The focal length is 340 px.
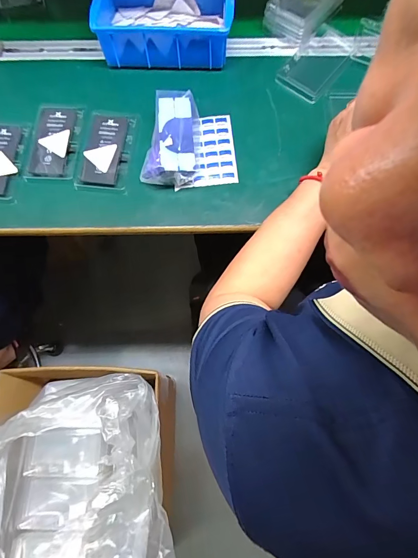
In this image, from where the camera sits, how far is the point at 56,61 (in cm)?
54.5

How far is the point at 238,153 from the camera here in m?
0.49

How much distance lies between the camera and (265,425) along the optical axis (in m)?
0.15

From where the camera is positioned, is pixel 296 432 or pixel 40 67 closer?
pixel 296 432

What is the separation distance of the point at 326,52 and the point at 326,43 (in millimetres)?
16

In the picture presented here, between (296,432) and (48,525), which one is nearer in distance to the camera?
(296,432)

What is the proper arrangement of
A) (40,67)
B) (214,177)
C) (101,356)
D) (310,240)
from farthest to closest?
(101,356), (40,67), (214,177), (310,240)

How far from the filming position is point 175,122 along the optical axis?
468mm

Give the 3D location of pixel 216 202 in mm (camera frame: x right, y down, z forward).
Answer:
(10, -105, 468)

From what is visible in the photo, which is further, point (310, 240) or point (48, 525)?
point (48, 525)

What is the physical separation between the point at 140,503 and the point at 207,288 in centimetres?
74.9

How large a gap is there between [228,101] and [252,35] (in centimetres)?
13.6

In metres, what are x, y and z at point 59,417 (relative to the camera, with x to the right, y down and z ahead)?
(-0.179, 0.166, 0.405)

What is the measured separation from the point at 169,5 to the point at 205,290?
748mm

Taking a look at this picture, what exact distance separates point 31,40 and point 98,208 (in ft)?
1.09

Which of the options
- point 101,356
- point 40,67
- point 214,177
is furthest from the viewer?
point 101,356

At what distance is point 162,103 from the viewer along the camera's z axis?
47.5 centimetres

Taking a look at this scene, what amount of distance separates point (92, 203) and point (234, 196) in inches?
7.73

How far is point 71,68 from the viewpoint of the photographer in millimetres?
537

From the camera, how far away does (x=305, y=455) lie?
14.3 centimetres

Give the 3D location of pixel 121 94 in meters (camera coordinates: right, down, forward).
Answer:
(-0.132, -0.279, 0.511)

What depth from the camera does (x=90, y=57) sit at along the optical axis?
54.4cm

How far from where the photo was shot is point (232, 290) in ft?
1.31
